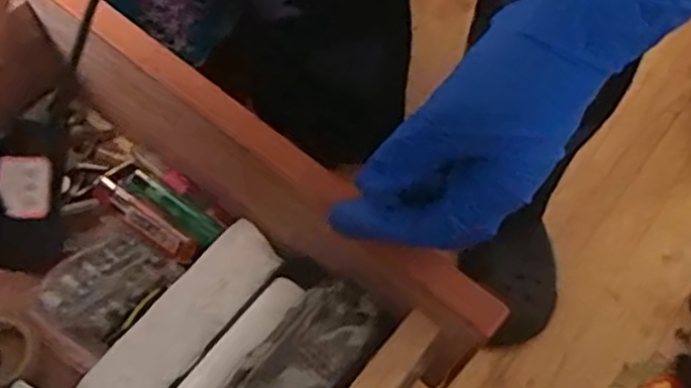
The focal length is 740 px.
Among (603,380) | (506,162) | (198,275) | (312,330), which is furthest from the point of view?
(603,380)

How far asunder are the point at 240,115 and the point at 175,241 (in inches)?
4.61

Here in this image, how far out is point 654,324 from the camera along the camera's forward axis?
0.886 meters

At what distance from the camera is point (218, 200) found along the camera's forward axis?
49.6cm

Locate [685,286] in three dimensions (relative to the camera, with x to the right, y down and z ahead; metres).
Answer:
(0.400, 0.109, 0.909)

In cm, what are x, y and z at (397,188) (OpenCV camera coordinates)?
(2.3, -0.2, 32.5)

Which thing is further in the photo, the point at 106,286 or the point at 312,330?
the point at 106,286

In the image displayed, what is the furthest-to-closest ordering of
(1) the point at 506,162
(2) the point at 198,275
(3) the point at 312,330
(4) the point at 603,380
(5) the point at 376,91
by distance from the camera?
(4) the point at 603,380, (5) the point at 376,91, (2) the point at 198,275, (3) the point at 312,330, (1) the point at 506,162

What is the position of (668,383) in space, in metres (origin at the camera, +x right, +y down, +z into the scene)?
(0.351, 0.206, 0.844)

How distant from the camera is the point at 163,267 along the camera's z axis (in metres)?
0.492

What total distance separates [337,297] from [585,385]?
20.89 inches

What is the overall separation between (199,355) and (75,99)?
226mm

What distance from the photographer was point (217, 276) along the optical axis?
17.97 inches

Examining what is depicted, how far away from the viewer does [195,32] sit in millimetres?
747

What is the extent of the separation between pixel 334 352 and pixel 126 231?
0.183 metres

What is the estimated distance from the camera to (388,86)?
0.780 m

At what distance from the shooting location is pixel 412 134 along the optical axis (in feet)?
1.016

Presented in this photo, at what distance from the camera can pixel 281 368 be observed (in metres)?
0.402

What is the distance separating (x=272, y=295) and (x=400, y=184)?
0.153 meters

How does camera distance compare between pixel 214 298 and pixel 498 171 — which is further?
pixel 214 298

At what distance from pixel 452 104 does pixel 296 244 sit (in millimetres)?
205

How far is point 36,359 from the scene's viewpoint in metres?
0.458

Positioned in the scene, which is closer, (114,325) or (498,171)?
(498,171)
